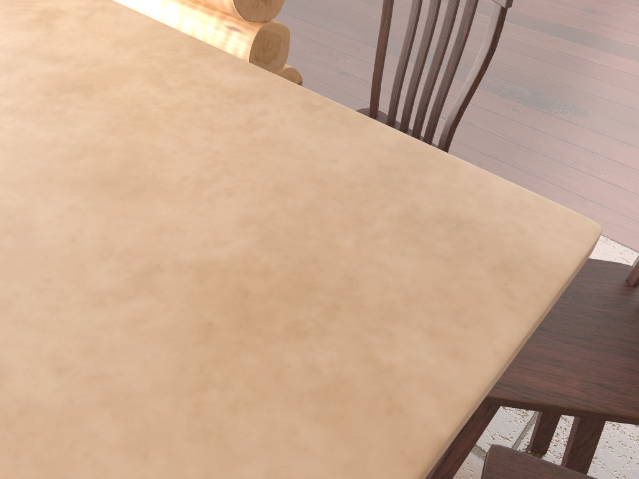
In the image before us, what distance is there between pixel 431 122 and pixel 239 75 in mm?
648

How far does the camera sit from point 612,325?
1.12 m

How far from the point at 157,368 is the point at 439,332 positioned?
0.32 meters

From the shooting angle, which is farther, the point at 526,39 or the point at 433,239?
the point at 526,39

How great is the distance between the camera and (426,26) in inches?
56.7

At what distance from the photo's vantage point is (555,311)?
1.15 m

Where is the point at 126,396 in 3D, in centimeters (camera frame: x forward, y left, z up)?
(58, 20, -16)

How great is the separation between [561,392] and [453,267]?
0.49 meters

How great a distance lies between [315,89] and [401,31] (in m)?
1.00

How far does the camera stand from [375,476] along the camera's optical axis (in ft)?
1.70

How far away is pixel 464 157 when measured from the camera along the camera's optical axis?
2921 millimetres

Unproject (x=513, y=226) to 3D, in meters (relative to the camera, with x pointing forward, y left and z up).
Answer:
(0.75, -0.26, 0.02)

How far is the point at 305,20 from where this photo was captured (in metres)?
4.13

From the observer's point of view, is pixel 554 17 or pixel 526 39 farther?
pixel 554 17

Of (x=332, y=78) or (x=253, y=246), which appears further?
(x=332, y=78)

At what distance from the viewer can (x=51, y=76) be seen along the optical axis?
106 centimetres

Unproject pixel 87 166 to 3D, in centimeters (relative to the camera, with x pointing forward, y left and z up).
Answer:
(86, 36, 11)

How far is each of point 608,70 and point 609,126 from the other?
0.67 meters

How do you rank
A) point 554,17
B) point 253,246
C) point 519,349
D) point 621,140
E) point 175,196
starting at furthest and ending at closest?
point 554,17, point 621,140, point 175,196, point 253,246, point 519,349

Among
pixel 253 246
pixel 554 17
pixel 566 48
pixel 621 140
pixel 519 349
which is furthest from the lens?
pixel 554 17

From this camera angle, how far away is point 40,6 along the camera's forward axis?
1288mm

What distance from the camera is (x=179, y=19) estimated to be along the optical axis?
3.35m

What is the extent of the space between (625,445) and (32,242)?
188 centimetres
